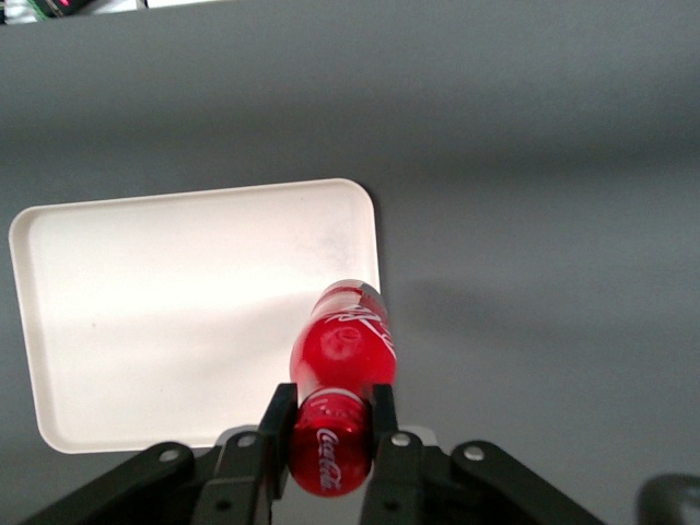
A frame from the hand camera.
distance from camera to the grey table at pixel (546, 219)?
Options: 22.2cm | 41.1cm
41.1cm
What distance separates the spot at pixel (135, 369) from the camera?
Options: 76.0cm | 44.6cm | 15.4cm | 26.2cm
44.6cm
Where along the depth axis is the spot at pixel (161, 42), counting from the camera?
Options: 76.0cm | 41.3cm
41.3cm
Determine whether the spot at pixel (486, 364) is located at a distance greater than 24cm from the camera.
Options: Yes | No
Yes
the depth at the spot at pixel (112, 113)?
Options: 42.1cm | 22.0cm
42.1cm
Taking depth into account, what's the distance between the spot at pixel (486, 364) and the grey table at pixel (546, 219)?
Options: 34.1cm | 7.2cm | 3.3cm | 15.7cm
15.7cm
